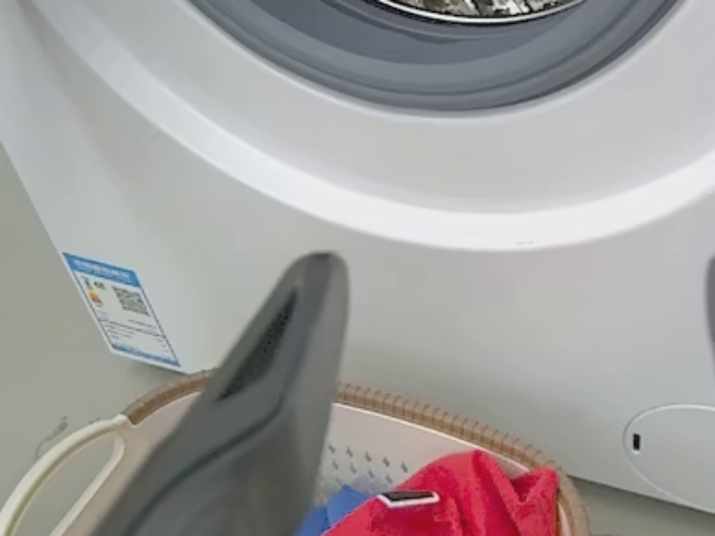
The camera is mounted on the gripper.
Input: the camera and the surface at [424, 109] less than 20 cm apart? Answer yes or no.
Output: No.
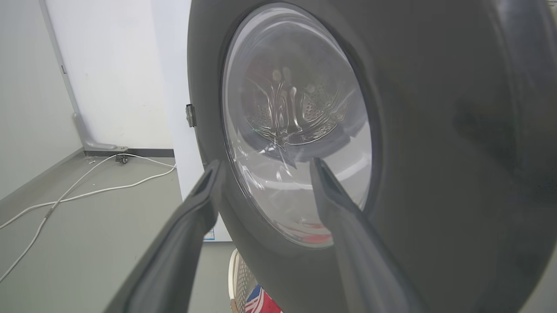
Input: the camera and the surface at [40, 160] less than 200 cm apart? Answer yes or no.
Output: Yes.
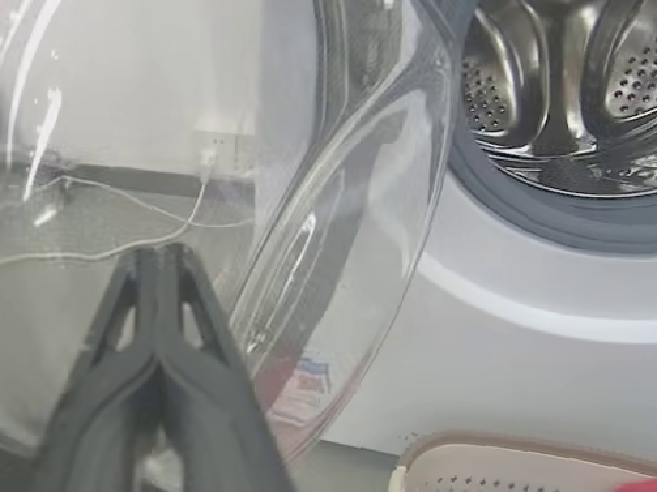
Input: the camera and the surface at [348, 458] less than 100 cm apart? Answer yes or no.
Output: Yes.
